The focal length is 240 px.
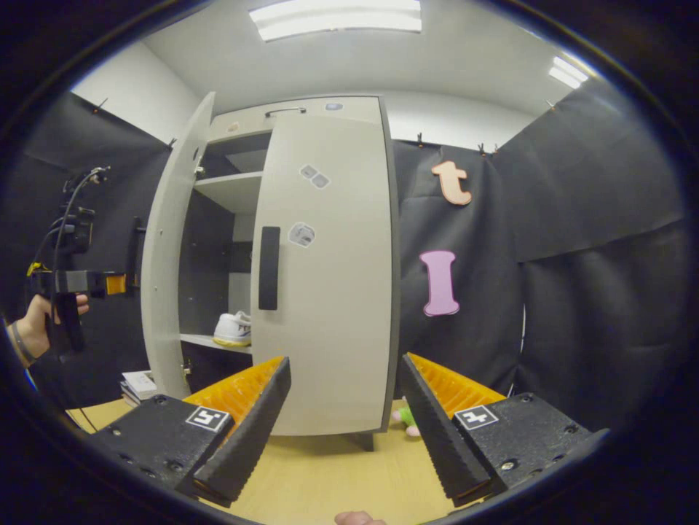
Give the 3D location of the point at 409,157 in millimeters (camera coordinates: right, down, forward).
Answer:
(328, -637, 1112)

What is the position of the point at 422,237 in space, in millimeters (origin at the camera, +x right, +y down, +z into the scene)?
(345, -135, 1056)

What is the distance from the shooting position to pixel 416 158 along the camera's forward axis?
1112 mm

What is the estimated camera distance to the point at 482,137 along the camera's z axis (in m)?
1.068

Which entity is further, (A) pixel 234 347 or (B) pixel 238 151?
(B) pixel 238 151

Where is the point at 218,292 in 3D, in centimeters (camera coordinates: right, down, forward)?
(-41.9, 10.9, 65.9)

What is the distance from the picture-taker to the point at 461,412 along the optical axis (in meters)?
0.068

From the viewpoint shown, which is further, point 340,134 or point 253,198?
point 253,198

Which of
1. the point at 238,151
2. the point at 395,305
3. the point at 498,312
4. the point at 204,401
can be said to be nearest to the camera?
the point at 204,401

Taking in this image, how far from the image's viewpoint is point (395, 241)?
470mm

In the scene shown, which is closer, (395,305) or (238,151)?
(395,305)

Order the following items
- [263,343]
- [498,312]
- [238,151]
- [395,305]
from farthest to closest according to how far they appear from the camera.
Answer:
[498,312], [238,151], [395,305], [263,343]

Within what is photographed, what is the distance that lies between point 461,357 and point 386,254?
84.4 centimetres

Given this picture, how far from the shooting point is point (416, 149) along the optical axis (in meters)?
1.112

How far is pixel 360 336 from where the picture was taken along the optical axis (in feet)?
1.373

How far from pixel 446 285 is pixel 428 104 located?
1316 mm

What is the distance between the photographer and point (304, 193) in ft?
1.431

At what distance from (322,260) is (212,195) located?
43.1 centimetres

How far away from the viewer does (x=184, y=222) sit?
1.536ft

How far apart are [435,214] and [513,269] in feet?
1.625

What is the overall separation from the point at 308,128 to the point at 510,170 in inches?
40.68

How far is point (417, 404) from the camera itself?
102mm

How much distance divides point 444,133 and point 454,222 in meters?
0.650
